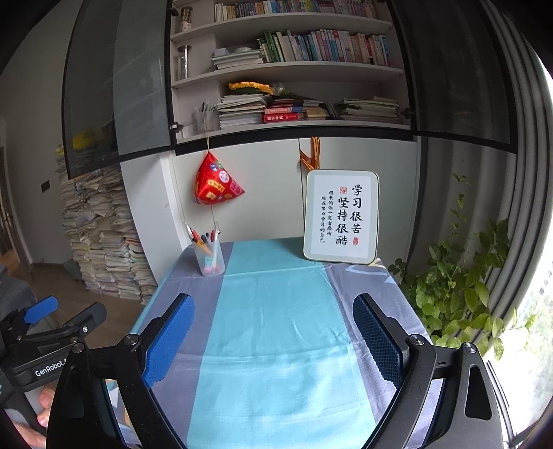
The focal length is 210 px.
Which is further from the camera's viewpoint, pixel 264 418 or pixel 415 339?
pixel 264 418

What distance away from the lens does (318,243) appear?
544mm

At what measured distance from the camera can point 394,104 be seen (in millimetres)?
727

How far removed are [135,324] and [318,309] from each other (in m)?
0.40

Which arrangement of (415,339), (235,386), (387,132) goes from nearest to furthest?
(415,339), (235,386), (387,132)

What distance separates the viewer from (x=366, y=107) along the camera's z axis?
76.3 centimetres

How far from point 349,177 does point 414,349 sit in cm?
51.3

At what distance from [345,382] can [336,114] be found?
38.48 inches

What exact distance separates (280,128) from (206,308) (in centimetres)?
67.0

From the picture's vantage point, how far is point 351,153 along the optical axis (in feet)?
2.46

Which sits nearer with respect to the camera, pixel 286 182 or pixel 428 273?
pixel 428 273

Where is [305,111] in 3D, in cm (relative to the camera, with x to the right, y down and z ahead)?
(12.3, -50.2, 74.9)

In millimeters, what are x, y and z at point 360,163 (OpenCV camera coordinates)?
(341, -289, 764)

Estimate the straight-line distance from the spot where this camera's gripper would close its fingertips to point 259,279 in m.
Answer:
0.38

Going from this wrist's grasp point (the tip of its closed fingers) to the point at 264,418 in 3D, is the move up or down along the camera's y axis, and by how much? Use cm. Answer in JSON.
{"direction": "down", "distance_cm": 20.8}

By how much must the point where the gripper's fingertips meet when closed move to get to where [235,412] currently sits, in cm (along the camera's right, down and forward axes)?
(-5.6, 20.8, 8.7)

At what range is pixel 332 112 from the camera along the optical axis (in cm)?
82.3

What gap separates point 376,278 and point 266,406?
0.36 meters

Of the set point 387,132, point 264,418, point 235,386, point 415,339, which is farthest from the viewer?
point 387,132

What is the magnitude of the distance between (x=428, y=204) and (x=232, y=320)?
0.94 metres

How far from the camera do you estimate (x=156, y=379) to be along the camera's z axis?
0.06 metres

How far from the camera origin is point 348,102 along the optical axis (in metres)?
0.75

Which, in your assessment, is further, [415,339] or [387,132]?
[387,132]

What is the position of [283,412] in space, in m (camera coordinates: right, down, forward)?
(0.011, 0.239, 0.214)

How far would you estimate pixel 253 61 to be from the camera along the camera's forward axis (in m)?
0.64

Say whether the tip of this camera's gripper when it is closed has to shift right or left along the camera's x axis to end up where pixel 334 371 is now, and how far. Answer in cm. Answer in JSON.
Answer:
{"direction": "right", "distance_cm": 9.0}

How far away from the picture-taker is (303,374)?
0.882 ft
